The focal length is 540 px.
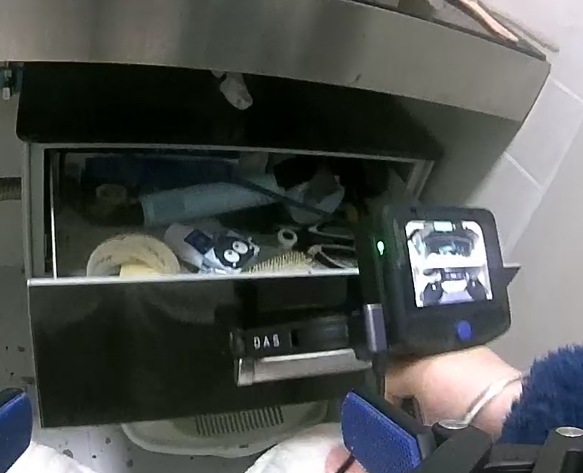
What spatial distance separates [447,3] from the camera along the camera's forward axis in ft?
1.650

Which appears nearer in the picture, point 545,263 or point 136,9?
point 136,9

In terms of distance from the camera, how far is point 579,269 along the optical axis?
475 mm

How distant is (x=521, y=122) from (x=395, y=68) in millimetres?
192

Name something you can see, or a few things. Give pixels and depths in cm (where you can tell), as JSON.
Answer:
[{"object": "drawer", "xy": [131, 329]}, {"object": "counter", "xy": [44, 3], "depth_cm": 29.8}]

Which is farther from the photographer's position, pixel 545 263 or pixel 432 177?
pixel 432 177

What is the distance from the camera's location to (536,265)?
52.4 cm

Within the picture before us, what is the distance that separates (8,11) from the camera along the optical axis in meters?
0.291

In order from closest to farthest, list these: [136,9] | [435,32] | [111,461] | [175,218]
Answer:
[136,9] < [435,32] < [175,218] < [111,461]

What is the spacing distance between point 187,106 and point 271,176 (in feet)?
0.373

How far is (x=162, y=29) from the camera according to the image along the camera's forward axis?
0.343m

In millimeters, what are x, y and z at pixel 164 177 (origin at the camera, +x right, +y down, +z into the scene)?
(-124, -59, 521)

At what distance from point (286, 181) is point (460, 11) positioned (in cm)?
25.9

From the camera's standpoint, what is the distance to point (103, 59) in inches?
13.47

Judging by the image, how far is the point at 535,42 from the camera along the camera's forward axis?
20.17 inches

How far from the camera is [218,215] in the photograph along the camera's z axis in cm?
53.6

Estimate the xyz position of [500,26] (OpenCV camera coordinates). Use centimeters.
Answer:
(21.8, -21.0, 49.0)

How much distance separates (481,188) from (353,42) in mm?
276
